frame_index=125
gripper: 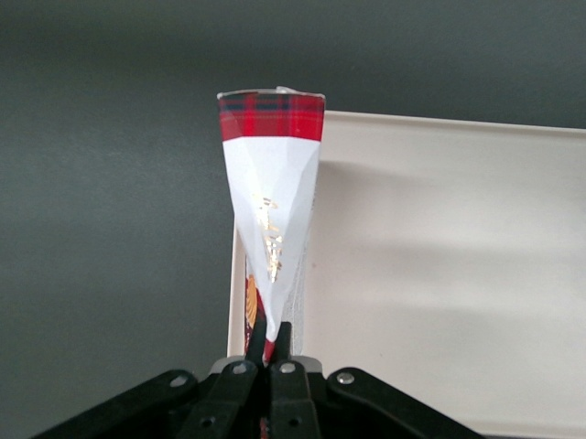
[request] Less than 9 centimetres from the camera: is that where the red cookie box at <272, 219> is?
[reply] No
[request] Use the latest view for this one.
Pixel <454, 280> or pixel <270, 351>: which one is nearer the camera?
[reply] Pixel <270, 351>
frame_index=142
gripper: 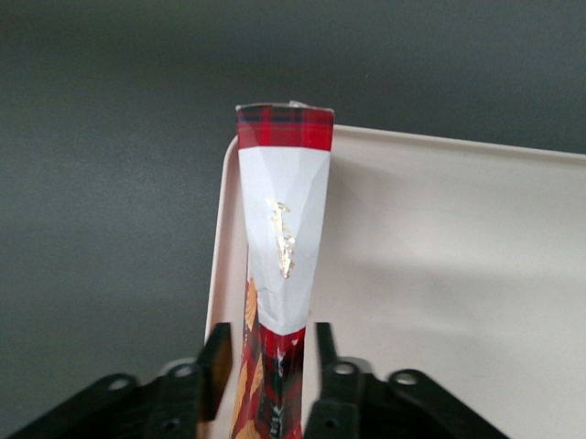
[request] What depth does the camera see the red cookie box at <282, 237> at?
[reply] 14 centimetres
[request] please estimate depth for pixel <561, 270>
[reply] 25 centimetres
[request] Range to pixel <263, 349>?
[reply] 14 centimetres
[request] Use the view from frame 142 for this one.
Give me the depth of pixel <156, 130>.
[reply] 25 centimetres
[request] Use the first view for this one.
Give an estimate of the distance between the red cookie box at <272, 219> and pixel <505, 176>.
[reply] 25 centimetres
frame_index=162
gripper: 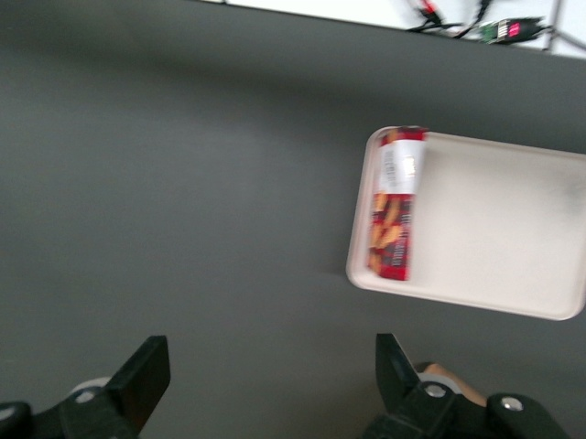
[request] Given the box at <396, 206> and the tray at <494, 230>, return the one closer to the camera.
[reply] The box
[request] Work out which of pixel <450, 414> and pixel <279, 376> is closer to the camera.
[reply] Pixel <450, 414>
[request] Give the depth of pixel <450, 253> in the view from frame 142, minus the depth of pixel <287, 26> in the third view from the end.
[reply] -4 centimetres
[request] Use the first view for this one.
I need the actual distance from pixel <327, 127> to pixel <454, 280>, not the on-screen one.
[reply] 17 centimetres
